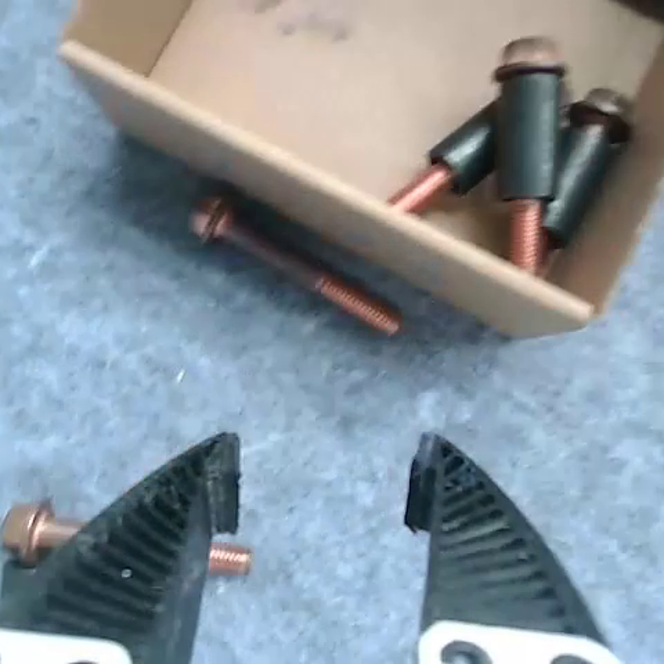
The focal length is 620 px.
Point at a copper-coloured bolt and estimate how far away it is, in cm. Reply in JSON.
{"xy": [213, 222], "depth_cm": 19.5}
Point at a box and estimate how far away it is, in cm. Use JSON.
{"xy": [314, 104], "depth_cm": 21.0}
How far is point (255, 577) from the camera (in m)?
0.196
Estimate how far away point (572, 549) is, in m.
0.195
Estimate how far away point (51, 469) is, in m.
0.201
